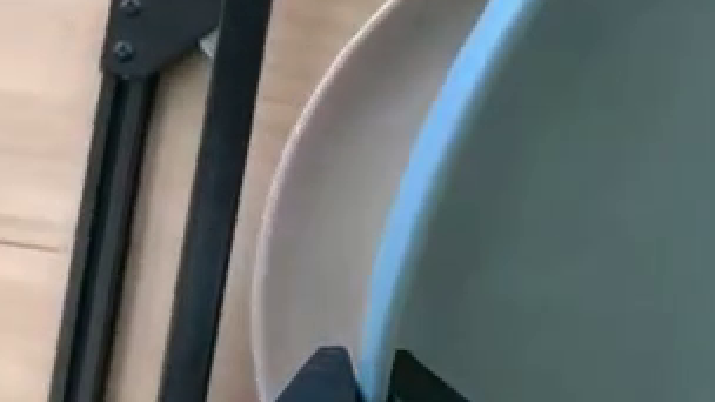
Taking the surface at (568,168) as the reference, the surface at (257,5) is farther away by 7 centimetres.
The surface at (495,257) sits 11 centimetres from the camera.
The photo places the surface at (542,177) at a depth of 11 centimetres.
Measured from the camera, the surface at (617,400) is 12 centimetres away.
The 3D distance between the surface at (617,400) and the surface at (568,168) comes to 4 centimetres.
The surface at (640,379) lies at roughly 12 centimetres from the camera.
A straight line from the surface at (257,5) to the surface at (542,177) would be 9 centimetres long.
